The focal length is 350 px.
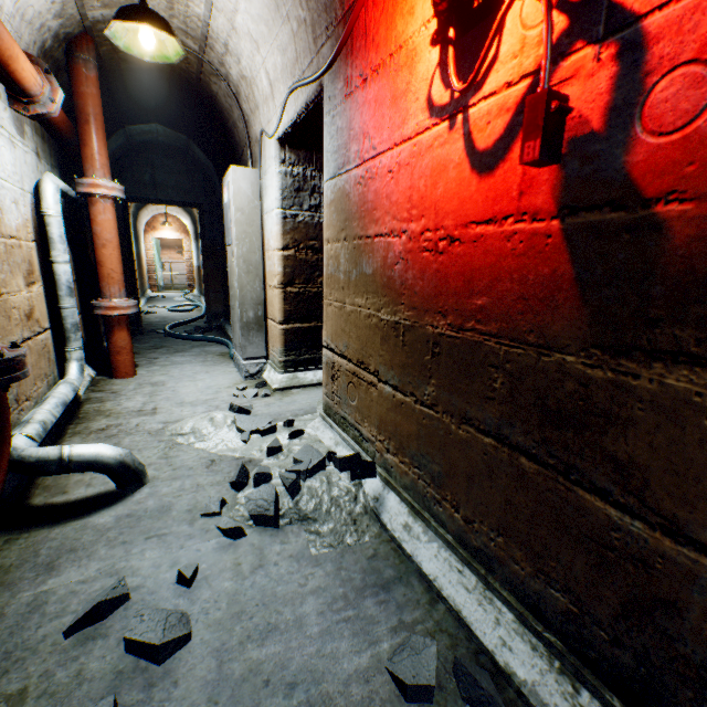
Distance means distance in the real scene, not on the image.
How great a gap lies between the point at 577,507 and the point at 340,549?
943 mm

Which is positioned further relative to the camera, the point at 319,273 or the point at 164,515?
the point at 319,273

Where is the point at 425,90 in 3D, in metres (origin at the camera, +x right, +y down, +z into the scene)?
(0.25, -0.91, 1.22)

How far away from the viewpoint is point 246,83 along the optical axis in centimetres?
302

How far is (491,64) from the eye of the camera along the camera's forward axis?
98cm

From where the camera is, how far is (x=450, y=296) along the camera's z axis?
3.94 ft

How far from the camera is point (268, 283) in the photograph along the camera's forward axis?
345cm

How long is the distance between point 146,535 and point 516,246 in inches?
70.2

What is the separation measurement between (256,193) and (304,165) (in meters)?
0.55

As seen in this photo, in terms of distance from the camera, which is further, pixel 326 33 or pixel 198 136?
pixel 198 136

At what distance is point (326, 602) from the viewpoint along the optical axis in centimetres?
122

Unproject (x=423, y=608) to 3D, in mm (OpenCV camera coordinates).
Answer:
(240, 871, 1209)

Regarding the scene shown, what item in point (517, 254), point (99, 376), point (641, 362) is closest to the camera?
point (641, 362)

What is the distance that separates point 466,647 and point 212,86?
471 centimetres

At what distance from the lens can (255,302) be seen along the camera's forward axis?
11.5 ft

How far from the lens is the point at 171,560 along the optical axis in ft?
4.53

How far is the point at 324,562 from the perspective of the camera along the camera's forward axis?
4.55 feet

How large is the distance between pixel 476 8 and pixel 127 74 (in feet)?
14.3

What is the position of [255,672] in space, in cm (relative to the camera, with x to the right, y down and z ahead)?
(-28, 91, 101)

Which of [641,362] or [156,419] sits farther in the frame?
[156,419]

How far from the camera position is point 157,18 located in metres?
2.22

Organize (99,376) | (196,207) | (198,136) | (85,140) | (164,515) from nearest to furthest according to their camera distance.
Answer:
(164,515) → (85,140) → (99,376) → (198,136) → (196,207)

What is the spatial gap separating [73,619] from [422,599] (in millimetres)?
1127
